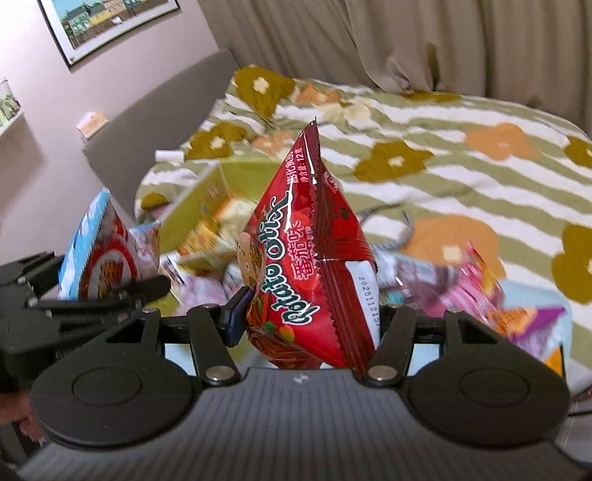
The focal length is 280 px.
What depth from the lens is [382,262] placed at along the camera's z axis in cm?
32.9

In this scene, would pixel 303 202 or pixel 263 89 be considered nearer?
pixel 303 202

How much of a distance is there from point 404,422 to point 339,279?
0.197ft

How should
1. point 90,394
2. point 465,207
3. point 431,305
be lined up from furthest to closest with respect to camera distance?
point 465,207
point 431,305
point 90,394

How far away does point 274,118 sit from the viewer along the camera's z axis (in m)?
1.18

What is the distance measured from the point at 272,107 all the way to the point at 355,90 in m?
0.43

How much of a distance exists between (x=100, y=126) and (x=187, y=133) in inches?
18.56

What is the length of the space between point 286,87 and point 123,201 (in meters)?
0.95

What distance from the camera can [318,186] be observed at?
0.11 m

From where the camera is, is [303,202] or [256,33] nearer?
[303,202]

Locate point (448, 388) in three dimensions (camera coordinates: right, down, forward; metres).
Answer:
(0.032, 0.035, 0.046)

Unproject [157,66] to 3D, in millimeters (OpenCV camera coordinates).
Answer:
(-764, -879, 1150)

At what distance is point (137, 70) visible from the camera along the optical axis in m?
1.06

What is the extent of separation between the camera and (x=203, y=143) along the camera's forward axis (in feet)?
3.73

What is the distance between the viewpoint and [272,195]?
0.11 metres

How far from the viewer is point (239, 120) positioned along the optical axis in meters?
1.19

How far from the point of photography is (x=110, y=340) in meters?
0.06

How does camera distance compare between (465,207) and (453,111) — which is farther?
(453,111)

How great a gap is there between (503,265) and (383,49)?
1.06 metres

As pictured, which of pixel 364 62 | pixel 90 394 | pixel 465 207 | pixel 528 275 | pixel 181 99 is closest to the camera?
pixel 90 394

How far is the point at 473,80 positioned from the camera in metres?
0.93

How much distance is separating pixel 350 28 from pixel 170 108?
0.97 metres

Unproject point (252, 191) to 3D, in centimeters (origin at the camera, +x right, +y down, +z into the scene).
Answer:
(-8.9, -7.3, 51.3)
